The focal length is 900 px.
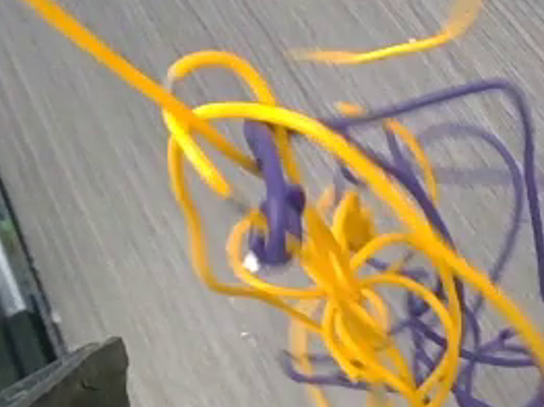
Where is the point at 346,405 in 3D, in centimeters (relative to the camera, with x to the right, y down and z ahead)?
(3.1, 8.4, 36.6)

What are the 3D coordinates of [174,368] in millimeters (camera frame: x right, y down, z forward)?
(-43, 75, 407)

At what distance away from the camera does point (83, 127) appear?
484 millimetres

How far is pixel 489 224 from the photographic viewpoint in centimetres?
37.1

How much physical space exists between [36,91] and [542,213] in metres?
0.287

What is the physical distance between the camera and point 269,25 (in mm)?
460

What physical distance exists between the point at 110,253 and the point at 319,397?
0.136 meters

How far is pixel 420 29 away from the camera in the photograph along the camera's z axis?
422mm

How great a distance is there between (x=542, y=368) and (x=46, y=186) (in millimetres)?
273

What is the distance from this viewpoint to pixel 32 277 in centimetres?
46.6

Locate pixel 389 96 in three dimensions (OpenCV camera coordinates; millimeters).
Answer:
(56, -49, 416)

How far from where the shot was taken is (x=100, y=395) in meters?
0.138

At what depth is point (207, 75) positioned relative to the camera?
46.4 cm

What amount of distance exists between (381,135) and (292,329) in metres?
0.097

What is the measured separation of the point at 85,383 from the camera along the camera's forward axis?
5.15 inches

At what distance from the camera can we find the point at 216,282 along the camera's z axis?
414 millimetres
